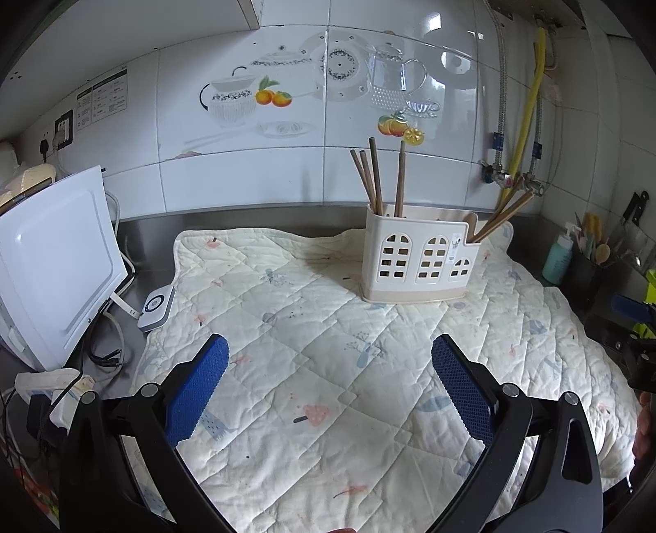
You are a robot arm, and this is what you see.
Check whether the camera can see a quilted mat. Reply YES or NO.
YES
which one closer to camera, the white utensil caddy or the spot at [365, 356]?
the spot at [365, 356]
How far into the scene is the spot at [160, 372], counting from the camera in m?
0.245 m
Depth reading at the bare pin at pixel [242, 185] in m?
not in this picture
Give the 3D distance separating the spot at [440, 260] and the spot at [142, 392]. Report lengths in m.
0.384 m
